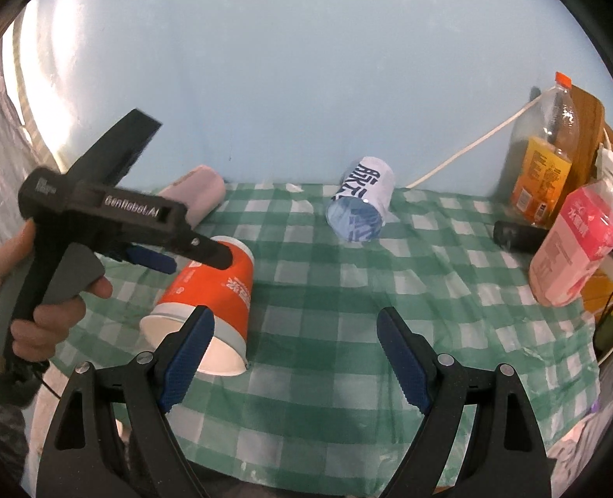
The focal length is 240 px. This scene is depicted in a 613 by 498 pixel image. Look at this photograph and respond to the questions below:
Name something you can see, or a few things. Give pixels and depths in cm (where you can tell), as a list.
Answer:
- white cable (469,146)
- cloth (343,306): 22.8 cm
- pink bottle (569,247)
- black cylinder (515,236)
- orange-labelled bottle (546,157)

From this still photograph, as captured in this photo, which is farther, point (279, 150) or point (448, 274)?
point (279, 150)

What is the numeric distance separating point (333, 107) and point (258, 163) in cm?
15.6

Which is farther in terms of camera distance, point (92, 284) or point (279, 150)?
point (279, 150)

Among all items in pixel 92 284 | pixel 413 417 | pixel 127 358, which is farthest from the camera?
pixel 127 358

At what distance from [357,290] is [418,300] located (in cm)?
6.5

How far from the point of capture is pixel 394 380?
171 millimetres

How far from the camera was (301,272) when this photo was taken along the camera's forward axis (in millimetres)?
261

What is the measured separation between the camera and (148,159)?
1.276ft

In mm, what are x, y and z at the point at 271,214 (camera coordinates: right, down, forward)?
(-49, -48, 335)

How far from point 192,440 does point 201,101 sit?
43.7cm

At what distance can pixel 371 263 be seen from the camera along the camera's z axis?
26.3 centimetres

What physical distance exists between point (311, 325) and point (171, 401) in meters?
0.166

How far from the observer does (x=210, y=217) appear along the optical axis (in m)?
0.341

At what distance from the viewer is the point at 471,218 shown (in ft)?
1.005

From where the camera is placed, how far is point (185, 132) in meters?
0.345

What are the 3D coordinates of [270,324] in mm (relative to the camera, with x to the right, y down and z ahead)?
(-33, 72, 218)

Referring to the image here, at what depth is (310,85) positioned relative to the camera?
27.8 cm
